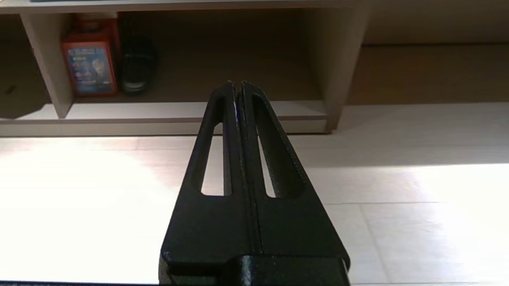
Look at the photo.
Edge to edge, how wide is the smaller-looking slipper at x=139, y=52? A rough figure will do.
Answer:
Approximately 11 cm.
